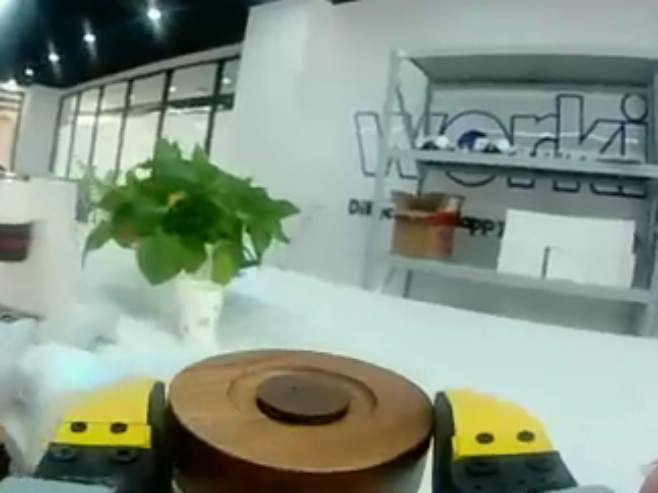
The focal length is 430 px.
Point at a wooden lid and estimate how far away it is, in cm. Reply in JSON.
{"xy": [296, 445], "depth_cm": 8.2}
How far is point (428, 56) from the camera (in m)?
2.210
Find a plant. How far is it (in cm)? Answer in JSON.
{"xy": [192, 221], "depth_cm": 67.3}
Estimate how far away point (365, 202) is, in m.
2.959
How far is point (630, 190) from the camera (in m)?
1.977
